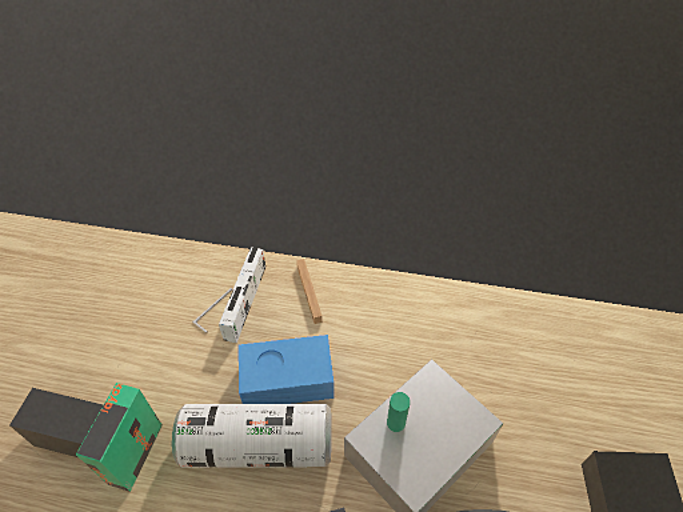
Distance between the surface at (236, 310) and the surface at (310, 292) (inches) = 3.2
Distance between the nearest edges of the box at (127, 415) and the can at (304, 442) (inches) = 1.0
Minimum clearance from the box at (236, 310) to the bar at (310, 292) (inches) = 1.4
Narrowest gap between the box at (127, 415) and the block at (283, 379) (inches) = 3.0
